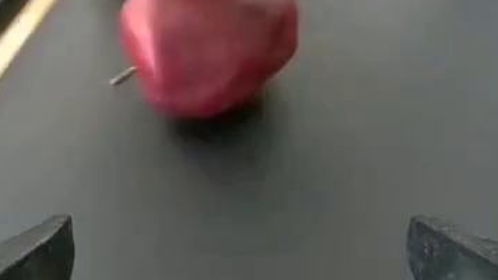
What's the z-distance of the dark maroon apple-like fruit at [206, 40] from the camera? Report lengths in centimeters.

It's 18.0 cm away.

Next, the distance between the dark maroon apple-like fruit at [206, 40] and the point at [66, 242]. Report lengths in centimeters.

It comes to 10.6 cm.

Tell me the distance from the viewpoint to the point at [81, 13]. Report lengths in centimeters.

It's 27.8 cm away.

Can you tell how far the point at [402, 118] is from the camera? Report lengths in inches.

Roughly 8.1 in from the viewpoint.

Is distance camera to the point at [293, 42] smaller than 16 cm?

No.

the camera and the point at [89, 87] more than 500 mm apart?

No.

